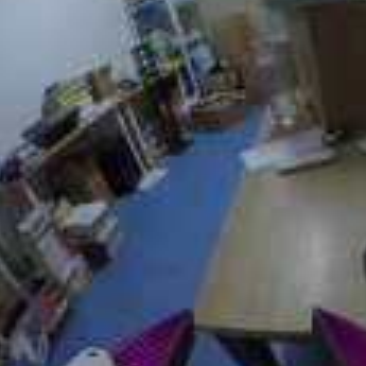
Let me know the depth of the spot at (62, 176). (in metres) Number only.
2.13
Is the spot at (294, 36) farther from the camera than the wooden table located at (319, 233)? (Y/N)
Y
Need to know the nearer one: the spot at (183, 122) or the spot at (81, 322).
spot at (81, 322)
